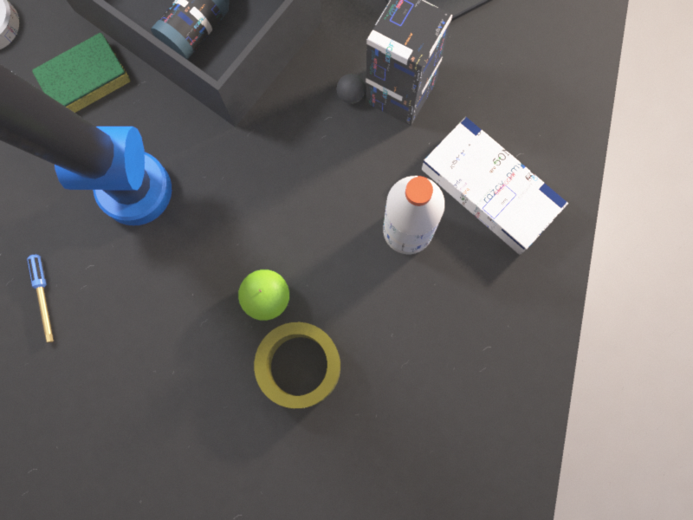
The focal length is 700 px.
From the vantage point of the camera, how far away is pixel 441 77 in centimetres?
98.5

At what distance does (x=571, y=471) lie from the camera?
1.764 metres

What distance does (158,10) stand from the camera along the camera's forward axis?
3.314 feet

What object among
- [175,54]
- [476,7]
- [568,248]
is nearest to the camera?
[175,54]

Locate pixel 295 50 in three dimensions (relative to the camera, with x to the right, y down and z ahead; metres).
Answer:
(-0.072, -0.296, 0.989)

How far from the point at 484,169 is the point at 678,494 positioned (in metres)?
1.268

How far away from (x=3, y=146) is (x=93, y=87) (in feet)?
0.510

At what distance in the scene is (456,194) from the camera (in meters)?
0.933

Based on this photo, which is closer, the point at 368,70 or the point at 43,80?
the point at 368,70

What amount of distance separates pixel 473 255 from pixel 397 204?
7.32 inches

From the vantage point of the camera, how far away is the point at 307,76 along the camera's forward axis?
989 millimetres

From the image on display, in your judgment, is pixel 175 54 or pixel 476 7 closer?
pixel 175 54

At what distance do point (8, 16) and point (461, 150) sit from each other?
658 millimetres

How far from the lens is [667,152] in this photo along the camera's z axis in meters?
1.921

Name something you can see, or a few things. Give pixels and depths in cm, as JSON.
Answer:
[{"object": "bottle", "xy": [412, 214], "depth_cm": 78.9}, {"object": "sponge", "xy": [82, 74], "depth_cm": 96.3}, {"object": "screwdriver", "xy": [39, 286], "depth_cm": 92.3}, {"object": "box", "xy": [493, 185], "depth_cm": 91.2}]

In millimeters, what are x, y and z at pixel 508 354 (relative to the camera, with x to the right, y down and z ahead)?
(211, 123, 909)

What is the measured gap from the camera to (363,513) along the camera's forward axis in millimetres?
874

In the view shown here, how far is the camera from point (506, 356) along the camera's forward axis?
90.8cm
